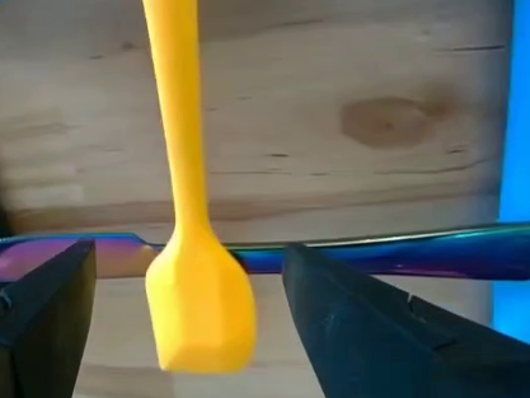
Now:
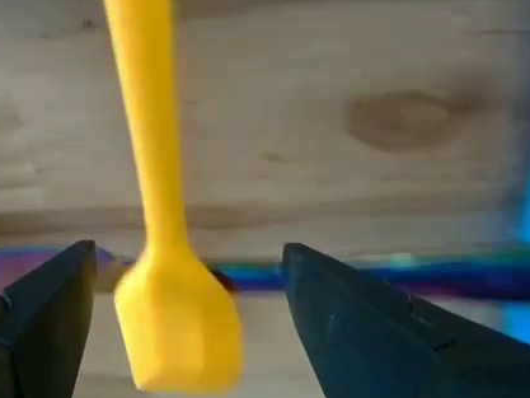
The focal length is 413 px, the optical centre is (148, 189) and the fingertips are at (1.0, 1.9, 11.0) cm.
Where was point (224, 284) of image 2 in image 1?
[243, 267]
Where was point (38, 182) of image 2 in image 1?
[79, 180]
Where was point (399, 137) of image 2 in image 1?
[385, 136]
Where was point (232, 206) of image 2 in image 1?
[249, 198]
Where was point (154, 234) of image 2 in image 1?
[181, 222]
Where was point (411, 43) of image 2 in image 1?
[389, 58]
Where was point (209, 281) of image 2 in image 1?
[228, 265]
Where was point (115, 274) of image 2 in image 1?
[147, 257]
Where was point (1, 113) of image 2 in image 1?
[52, 121]
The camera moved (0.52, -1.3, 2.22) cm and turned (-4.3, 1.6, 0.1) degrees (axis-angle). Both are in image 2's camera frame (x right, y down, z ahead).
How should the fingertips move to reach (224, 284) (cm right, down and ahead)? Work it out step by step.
Same point in image 1: (243, 267)
Lens distortion: small
Corrected for the turn = (243, 267) rotated by (4.3, -1.6, -0.1) degrees = (230, 235)
Shift in y = 235 − 284 = -49 px
Pixels from centre = 235 − 189 = 46 px
Depth = (focal length × move down − pixels from centre × move ahead) ÷ shift = (413 × (-1.3) − 46 × 2.22) ÷ (-49) = (-536.9 − 102.12) ÷ (-49) = -639.02 ÷ (-49) = 13.0 cm
Right of the camera = (x − centre x) × depth ÷ focal length = (224 − 148) × 13.0 ÷ 413 = 2.4 cm
Down from the camera = (y − centre y) × depth ÷ focal length = (284 − 189) × 13.0 ÷ 413 = 3.0 cm
Offset = (right, down, depth) − fingertips = (2.4, 3.0, 13.0) − (1.0, 1.9, 11.0) = (1.4, 1.1, 2.0) cm
Between the fingers? no
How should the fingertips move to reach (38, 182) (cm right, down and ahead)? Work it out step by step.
Same point in image 1: (79, 180)
Lens distortion: small
Corrected for the turn = (79, 180) rotated by (4.3, -1.6, -0.1) degrees = (67, 149)
Shift in y = 149 − 182 = -33 px
Pixels from centre = 149 − 189 = -40 px
Depth = (focal length × move down − pixels from centre × move ahead) ÷ shift = (413 × (-1.3) − (-40) × 2.22) ÷ (-33) = (-536.9 − (-88.8)) ÷ (-33) = -448.1 ÷ (-33) = 13.6 cm
Right of the camera = (x − centre x) × depth ÷ focal length = (38 − 148) × 13.6 ÷ 413 = -3.6 cm
Down from the camera = (y − centre y) × depth ÷ focal length = (182 − 189) × 13.6 ÷ 413 = -0.2 cm
Offset = (right, down, depth) − fingertips = (-3.6, -0.2, 13.6) − (1.0, 1.9, 11.0) = (-4.6, -2.1, 2.6) cm
Between the fingers? no
